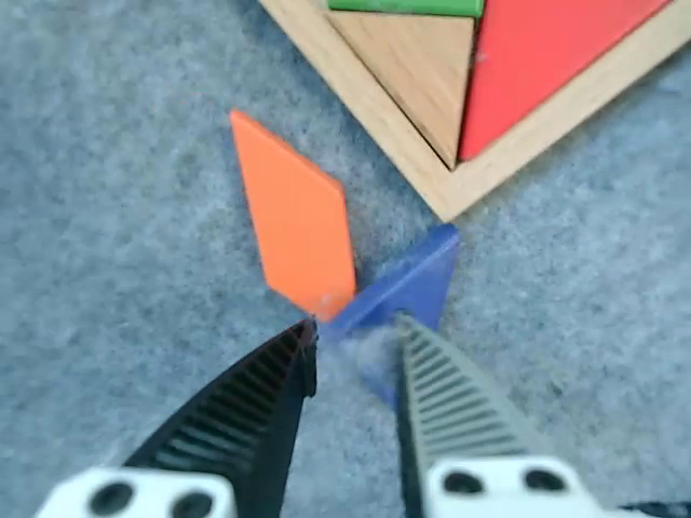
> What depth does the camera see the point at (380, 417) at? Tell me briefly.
16.2 cm, roughly.
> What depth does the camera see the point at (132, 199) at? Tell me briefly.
14.1 cm, roughly.
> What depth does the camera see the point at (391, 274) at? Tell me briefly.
13.6 cm, roughly.
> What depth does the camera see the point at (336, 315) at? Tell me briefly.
13.9 cm, roughly.
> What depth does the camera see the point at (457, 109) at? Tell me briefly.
11.8 cm, roughly.
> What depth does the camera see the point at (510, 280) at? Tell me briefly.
14.1 cm, roughly.
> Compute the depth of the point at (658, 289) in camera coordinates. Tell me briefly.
13.9 cm or so.
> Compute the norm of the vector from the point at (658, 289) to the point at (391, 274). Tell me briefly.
Somewhere around 7.6 cm.
